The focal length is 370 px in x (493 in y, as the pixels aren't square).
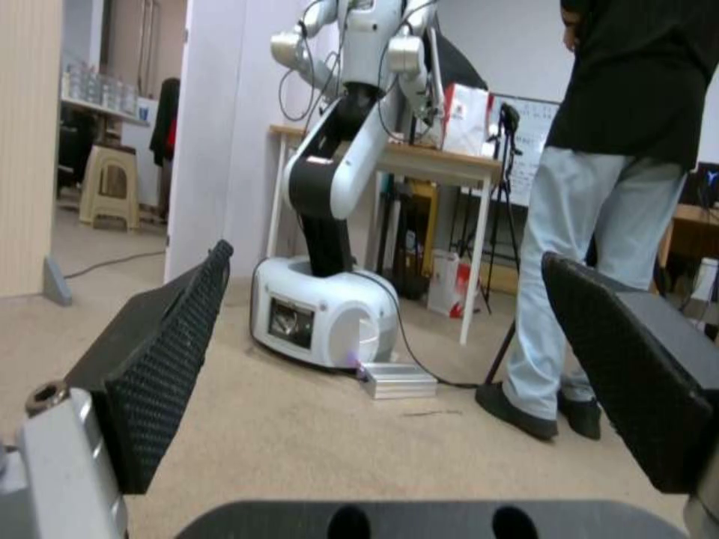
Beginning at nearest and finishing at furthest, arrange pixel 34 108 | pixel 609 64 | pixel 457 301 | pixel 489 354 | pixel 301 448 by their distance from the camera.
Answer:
1. pixel 301 448
2. pixel 609 64
3. pixel 34 108
4. pixel 489 354
5. pixel 457 301

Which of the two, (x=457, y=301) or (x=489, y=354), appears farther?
(x=457, y=301)

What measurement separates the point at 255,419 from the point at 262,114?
1496mm

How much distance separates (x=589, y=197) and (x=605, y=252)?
0.168 meters

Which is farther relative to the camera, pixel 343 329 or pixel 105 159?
pixel 105 159

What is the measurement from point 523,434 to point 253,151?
65.00 inches

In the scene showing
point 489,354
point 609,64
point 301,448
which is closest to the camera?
point 301,448

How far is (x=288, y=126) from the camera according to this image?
217.0cm

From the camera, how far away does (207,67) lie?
1.651 metres

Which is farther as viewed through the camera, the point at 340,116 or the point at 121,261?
the point at 121,261

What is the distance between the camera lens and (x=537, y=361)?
1.040 metres

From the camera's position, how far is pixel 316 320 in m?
1.118

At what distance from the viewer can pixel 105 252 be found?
1998 mm

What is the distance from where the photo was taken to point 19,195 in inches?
47.31

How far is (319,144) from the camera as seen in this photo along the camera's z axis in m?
1.255

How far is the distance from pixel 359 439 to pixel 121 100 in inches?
140.54

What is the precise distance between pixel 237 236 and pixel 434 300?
120.1 cm

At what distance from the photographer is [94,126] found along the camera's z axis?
11.038 feet

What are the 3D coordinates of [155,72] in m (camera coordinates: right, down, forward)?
(-2.833, -2.044, 5.024)

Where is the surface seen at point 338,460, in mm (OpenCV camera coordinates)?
(-46, 307, 782)

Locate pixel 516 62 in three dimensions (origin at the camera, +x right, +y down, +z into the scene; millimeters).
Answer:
(1651, -1647, 3849)

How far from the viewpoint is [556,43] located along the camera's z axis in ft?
12.256

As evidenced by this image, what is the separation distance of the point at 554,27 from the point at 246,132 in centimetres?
342.6
